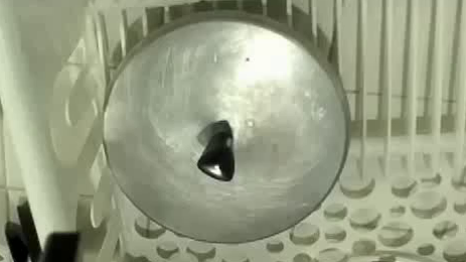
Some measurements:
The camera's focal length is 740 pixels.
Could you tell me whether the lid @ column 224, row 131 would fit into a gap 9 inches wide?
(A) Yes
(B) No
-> A
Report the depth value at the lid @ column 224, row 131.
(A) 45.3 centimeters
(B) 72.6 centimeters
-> A
